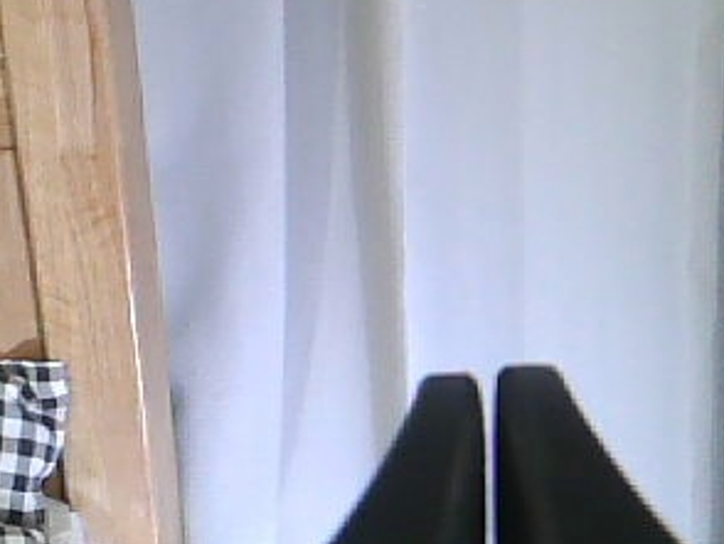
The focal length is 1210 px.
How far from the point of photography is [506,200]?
0.85 meters

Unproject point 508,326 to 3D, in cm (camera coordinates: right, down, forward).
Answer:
(10.7, 4.0, 89.0)

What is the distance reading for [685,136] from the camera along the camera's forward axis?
82.4 cm

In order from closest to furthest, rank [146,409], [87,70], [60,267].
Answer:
[87,70] < [60,267] < [146,409]

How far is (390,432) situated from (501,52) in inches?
11.16

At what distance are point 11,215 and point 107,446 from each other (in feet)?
0.56

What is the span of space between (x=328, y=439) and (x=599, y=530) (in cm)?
85.6

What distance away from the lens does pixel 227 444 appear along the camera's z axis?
3.076ft

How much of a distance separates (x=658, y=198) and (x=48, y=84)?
41.2 centimetres

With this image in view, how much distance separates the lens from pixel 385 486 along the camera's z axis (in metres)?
0.09

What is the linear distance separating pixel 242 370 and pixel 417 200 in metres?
0.20

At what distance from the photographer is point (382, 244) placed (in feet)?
2.74

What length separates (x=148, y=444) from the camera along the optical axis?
2.790ft

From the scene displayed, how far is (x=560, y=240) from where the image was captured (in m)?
0.87

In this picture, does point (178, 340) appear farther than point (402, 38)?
Yes

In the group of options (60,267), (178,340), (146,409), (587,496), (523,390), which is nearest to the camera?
(587,496)

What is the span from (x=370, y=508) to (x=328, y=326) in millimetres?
818

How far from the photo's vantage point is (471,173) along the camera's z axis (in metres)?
0.84

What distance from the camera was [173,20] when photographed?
84.5cm

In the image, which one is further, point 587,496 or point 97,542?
point 97,542

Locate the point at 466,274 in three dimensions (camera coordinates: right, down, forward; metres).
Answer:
(0.074, 0.002, 0.857)

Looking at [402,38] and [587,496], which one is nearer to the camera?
[587,496]

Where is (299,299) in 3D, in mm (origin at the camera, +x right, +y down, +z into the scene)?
(-45, 20, 914)
